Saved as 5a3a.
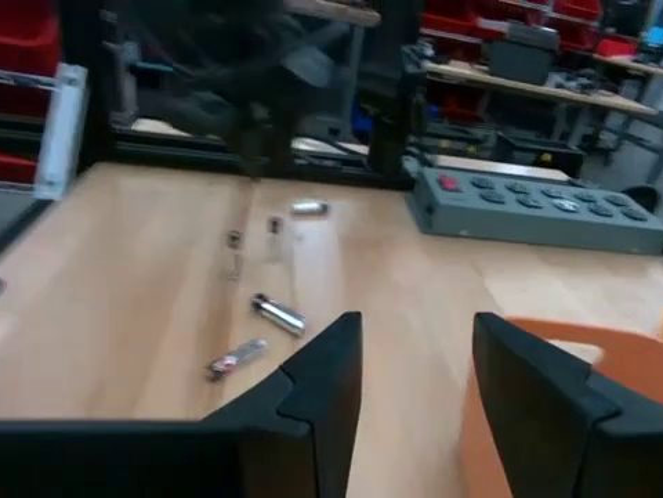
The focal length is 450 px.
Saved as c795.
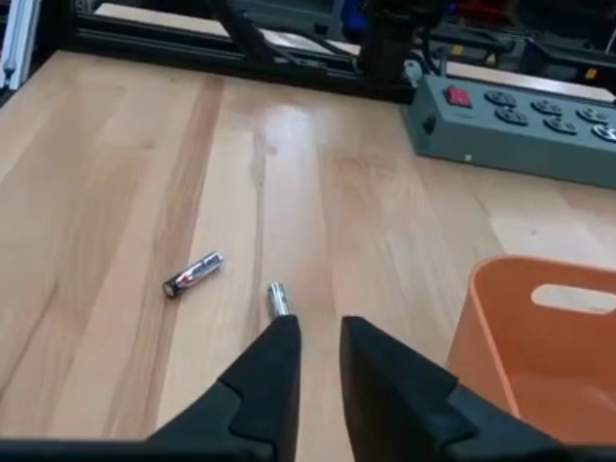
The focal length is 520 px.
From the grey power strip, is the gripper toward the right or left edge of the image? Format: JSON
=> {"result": "left"}
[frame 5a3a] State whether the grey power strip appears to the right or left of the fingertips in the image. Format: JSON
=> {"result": "right"}
